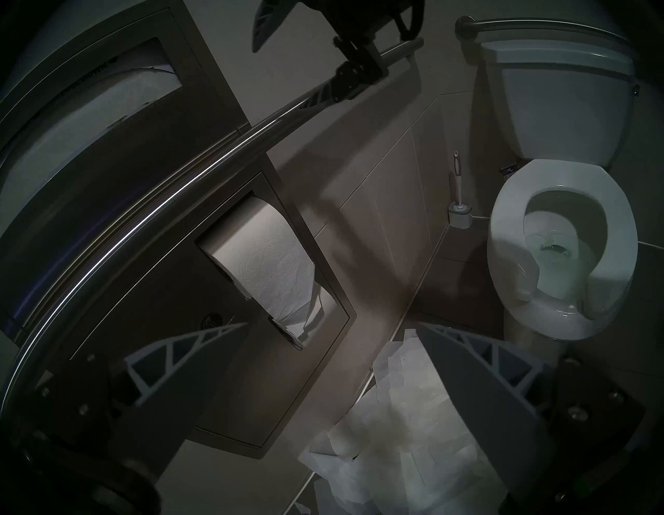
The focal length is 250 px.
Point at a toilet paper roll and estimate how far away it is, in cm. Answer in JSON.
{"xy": [254, 245], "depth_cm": 37.6}
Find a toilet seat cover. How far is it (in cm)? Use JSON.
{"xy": [512, 267], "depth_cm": 48.5}
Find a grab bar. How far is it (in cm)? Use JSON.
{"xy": [467, 25], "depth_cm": 65.0}
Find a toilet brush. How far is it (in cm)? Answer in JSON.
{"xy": [460, 215], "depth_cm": 120.4}
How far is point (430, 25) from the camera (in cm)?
73.3
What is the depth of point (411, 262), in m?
0.993
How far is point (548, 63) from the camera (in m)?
0.468
